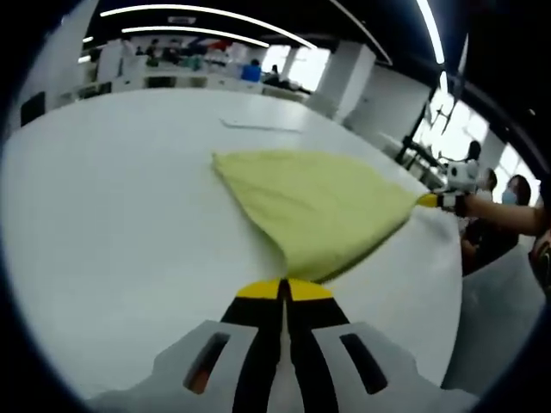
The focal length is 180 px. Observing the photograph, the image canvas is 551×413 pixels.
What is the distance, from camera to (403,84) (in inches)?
123.90

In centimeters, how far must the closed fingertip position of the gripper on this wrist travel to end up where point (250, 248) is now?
3.8

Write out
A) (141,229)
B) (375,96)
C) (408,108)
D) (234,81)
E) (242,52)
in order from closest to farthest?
(141,229)
(234,81)
(408,108)
(375,96)
(242,52)

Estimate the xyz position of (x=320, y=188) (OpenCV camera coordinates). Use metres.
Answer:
(0.054, -0.020, 0.254)

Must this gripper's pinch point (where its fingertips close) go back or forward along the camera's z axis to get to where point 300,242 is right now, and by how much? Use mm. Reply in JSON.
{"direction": "forward", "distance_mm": 31}

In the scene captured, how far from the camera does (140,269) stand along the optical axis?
97 millimetres

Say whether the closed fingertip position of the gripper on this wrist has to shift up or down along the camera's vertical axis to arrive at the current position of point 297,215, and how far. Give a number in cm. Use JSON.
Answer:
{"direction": "up", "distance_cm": 3.7}

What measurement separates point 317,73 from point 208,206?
5.51m

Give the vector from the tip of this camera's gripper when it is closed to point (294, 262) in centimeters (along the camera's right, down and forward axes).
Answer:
(1.1, -0.4, 0.9)

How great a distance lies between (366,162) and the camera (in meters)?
0.49

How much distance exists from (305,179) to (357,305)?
7.06 inches

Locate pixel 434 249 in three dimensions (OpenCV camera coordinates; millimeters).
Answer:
(289, 91, 250)

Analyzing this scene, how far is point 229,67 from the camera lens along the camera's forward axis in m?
2.12

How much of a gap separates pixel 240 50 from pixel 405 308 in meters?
6.58

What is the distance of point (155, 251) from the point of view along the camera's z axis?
114 millimetres

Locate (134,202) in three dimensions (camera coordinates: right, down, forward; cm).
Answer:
(-14.7, 0.1, 13.8)

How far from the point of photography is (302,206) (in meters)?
0.20

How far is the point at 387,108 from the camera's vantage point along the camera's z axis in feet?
11.85

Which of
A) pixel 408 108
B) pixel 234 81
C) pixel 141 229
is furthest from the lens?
pixel 408 108

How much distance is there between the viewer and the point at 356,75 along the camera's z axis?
3.14 metres

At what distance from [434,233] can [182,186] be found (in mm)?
476

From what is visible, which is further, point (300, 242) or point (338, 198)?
point (338, 198)

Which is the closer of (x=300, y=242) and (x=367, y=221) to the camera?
(x=300, y=242)

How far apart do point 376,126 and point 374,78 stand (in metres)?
1.41

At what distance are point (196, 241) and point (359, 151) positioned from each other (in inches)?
22.65

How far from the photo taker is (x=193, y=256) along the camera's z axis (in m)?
0.12

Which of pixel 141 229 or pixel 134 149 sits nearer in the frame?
pixel 141 229
